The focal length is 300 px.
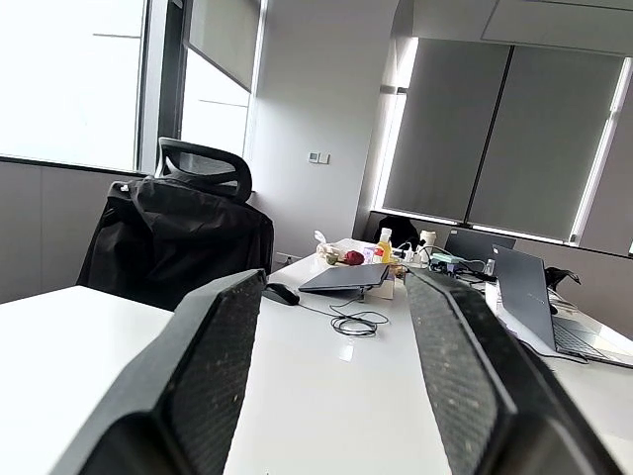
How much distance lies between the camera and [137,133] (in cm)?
160.1

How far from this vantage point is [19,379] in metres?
0.343

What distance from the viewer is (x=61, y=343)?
42.2 centimetres

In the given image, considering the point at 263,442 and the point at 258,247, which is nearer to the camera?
the point at 263,442

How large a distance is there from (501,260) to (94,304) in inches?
42.44

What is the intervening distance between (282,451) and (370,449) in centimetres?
10.1

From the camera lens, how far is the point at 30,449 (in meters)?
0.266

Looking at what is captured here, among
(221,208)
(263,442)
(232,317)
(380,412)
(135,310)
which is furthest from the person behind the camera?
(221,208)

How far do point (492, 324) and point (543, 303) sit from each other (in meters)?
0.865

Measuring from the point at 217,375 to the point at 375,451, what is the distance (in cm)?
34.9

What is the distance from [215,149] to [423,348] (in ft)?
2.885

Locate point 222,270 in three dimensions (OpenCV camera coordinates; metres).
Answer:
(-0.282, 0.035, 0.802)

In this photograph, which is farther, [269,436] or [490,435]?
[269,436]

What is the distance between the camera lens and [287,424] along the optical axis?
0.360 metres

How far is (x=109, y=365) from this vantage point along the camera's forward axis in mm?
400

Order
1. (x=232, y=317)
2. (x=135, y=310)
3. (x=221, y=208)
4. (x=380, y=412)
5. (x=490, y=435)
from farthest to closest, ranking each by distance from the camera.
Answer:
(x=221, y=208) → (x=135, y=310) → (x=380, y=412) → (x=232, y=317) → (x=490, y=435)

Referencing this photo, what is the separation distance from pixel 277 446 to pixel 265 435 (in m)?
0.019

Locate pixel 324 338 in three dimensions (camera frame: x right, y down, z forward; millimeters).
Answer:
(-5, 161, 590)

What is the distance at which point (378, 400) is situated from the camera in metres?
0.436

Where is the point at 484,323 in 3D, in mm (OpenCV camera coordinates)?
(33, 14, 64)

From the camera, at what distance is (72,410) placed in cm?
32.0

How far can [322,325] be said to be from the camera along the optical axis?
2.139ft

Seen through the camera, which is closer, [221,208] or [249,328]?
[249,328]
